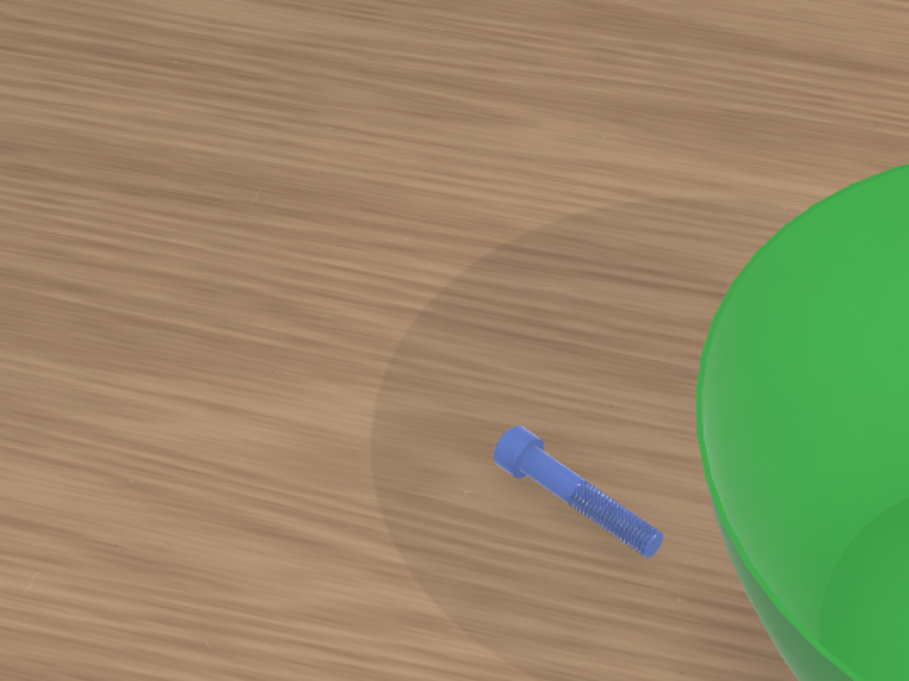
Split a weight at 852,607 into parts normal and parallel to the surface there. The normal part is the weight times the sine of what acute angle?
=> 90 degrees
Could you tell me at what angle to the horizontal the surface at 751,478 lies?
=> 68 degrees
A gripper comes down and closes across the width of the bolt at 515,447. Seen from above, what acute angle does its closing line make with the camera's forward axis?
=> 44 degrees
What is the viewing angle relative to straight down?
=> 43 degrees
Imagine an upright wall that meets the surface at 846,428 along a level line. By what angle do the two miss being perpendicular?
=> 66 degrees
